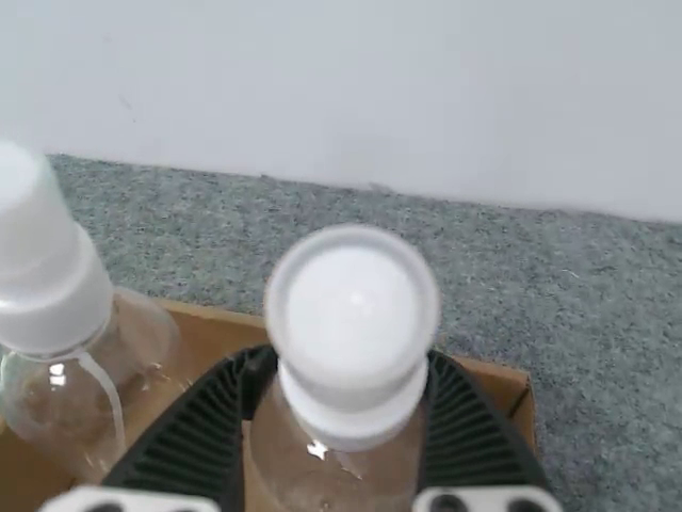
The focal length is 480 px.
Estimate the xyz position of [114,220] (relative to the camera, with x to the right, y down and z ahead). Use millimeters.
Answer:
(-136, -21, 278)

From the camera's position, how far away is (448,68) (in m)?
0.244

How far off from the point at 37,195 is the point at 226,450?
0.055m

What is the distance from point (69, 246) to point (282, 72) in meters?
0.192

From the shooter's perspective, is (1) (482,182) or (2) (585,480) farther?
(1) (482,182)

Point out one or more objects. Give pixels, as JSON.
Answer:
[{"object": "capped bottle", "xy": [352, 309]}]

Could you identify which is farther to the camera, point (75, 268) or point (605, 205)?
point (605, 205)

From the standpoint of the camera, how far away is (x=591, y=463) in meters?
0.201

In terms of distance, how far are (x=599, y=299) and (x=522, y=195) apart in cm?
7.9

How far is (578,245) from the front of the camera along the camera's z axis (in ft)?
0.925

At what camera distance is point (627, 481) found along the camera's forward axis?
197 mm

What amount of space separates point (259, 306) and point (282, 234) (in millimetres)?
51

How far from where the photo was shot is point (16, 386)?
0.106 metres

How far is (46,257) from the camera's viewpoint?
3.38 inches

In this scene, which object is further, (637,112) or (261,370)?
(637,112)

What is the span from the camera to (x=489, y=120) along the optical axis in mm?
262

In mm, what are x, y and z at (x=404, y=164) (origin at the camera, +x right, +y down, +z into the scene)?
(33, -56, 291)

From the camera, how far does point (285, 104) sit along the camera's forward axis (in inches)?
10.57
